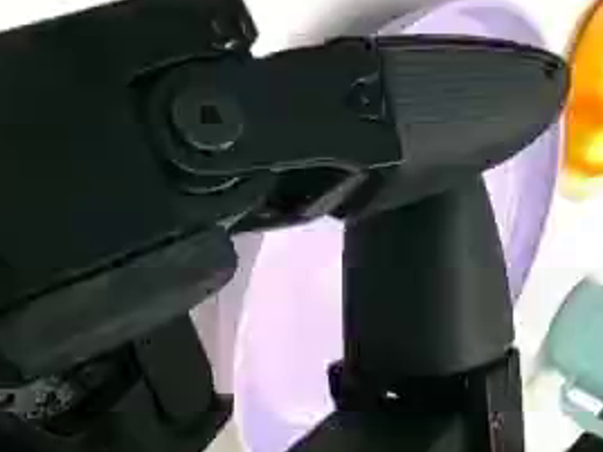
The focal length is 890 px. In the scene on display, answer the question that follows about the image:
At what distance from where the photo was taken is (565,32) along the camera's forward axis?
0.405 meters

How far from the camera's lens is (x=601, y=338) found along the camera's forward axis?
51.3cm

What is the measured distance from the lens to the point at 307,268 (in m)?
0.317

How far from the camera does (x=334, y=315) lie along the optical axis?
0.339m

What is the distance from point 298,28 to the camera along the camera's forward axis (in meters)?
0.266

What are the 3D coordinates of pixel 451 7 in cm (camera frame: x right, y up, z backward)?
(4.6, 6.6, -27.8)

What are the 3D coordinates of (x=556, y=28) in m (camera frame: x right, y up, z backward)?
(0.113, 0.087, -0.395)

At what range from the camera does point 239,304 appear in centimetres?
26.3

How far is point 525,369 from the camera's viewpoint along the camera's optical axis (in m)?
0.520

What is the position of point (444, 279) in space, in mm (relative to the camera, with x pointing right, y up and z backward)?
(18, -7, -110)

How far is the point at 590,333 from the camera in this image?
517mm

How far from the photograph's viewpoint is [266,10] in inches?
9.98
